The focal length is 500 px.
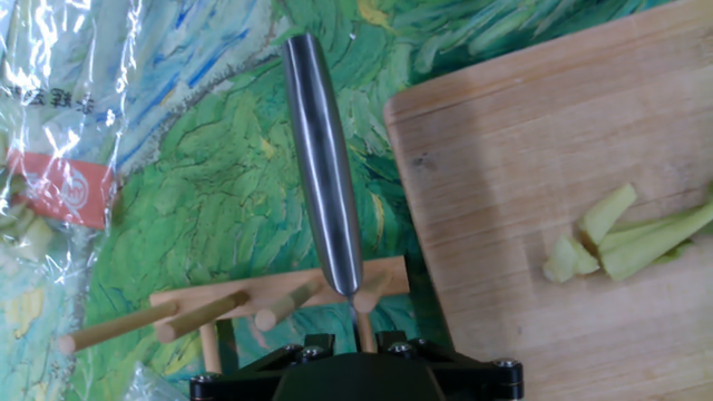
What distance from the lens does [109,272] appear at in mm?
330

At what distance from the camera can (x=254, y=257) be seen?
317mm

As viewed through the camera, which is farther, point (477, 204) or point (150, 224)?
point (150, 224)

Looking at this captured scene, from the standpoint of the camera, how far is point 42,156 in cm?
33.2

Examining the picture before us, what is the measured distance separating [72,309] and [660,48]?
387mm

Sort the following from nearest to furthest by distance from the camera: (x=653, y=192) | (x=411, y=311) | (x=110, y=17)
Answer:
(x=653, y=192)
(x=411, y=311)
(x=110, y=17)

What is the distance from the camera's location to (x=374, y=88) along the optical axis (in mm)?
304

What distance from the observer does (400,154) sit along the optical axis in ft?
0.946

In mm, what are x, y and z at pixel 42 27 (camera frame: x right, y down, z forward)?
(-209, -119, 330)

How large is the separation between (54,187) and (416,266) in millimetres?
241

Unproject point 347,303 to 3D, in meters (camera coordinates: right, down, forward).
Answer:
(-0.009, 0.059, 0.309)

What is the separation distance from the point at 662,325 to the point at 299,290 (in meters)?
0.194

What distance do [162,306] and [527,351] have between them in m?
0.209

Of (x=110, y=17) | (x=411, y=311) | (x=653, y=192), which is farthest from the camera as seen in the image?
(x=110, y=17)

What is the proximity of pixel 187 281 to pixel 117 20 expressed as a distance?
0.174 meters

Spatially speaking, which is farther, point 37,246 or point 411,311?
point 37,246

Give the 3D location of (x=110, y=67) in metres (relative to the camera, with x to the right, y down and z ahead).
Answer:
(-0.162, -0.091, 0.326)

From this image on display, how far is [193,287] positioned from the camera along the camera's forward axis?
31.4 cm

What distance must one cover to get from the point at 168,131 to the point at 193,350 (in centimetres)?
14.0

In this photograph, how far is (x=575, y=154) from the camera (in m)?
0.275

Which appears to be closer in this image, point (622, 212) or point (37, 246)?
point (622, 212)

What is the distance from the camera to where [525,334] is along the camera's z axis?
28.0cm

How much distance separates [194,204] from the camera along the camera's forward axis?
321 mm
